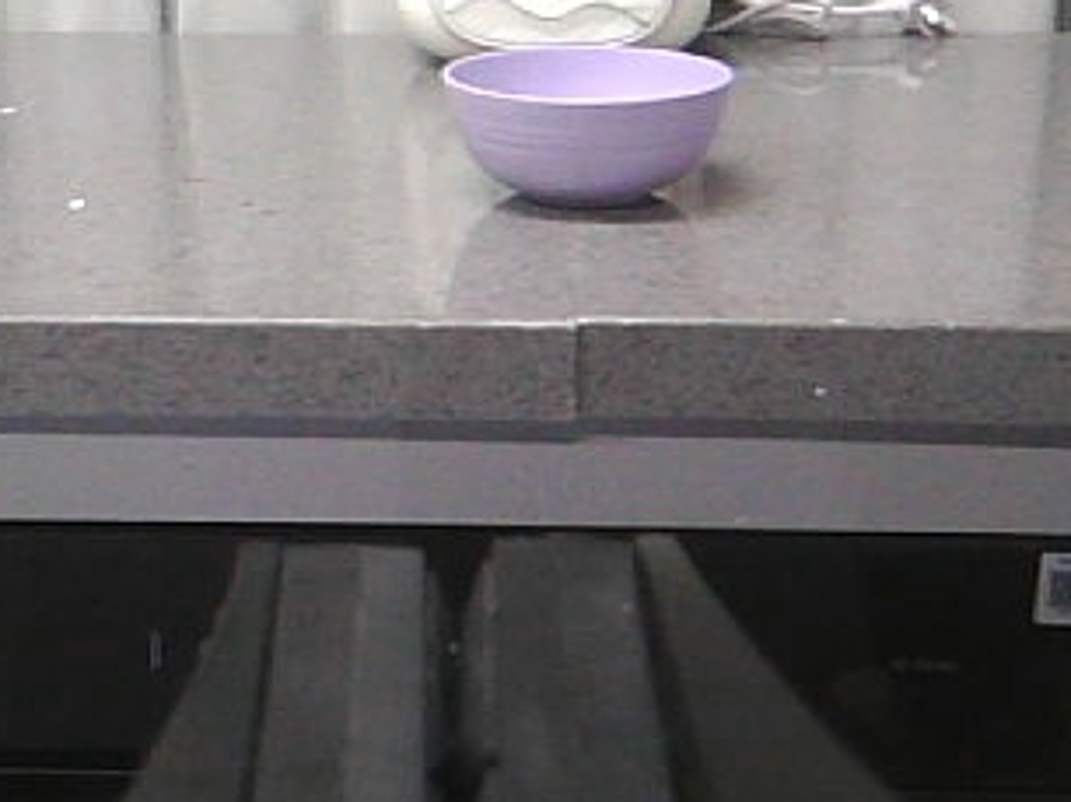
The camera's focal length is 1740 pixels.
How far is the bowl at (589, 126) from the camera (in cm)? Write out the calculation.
Actual span ≈ 11.5 cm
Endpoints: (460, 126), (719, 126)
Span in the image = 719 - 460 = 259 px
Depth = focal length × actual span / span in the image = 1740 × 11.5 / 259 = 77.3 cm
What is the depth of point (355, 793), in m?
0.09
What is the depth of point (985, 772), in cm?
69.4
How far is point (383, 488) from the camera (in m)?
0.68
